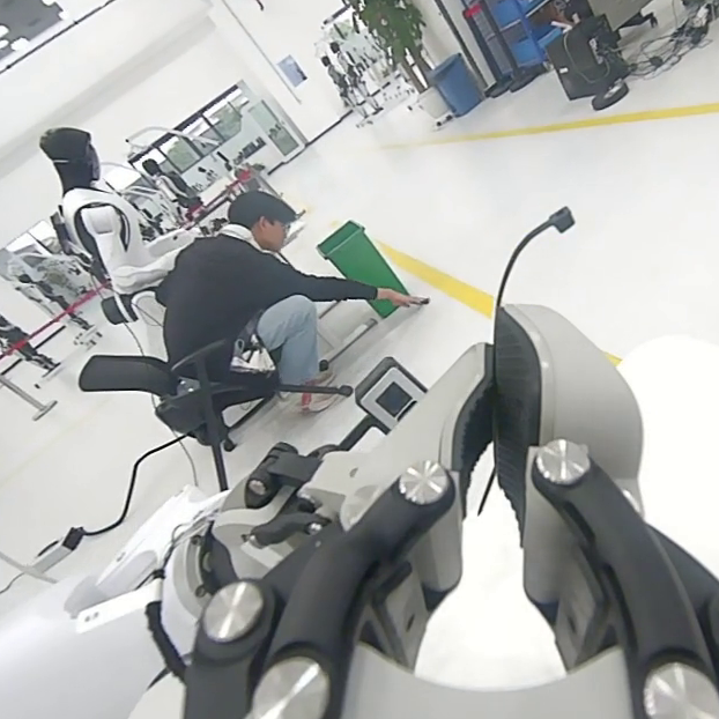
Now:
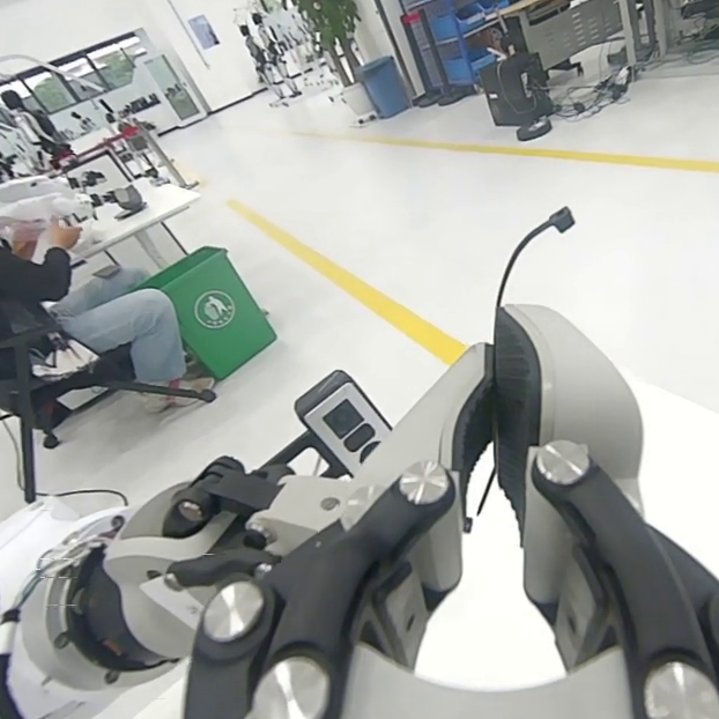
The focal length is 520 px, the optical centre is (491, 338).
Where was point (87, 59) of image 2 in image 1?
[203, 118]
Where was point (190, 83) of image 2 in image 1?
[287, 121]
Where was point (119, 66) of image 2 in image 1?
[229, 118]
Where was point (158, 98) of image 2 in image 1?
[264, 140]
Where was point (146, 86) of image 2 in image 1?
[252, 131]
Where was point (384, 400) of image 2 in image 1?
hidden
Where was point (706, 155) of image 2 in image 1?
out of view
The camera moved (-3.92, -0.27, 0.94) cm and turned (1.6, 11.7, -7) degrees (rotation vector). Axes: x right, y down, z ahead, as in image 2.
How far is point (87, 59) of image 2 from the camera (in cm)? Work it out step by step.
Same point in image 1: (203, 118)
Lens distortion: small
Without the rotation = (203, 118) rotated by (-1.6, -11.7, 7) degrees = (84, 60)
Parallax in x = 84 - 87 = -3 px, too small to triangulate
Depth ≈ 556.4 cm
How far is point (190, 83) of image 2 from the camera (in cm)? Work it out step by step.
Same point in image 1: (287, 121)
Lens distortion: small
Without the rotation = (287, 121) rotated by (-1.6, -11.7, 7) degrees = (187, 84)
Parallax in x = 187 - 190 = -3 px, too small to triangulate
Depth ≈ 612.3 cm
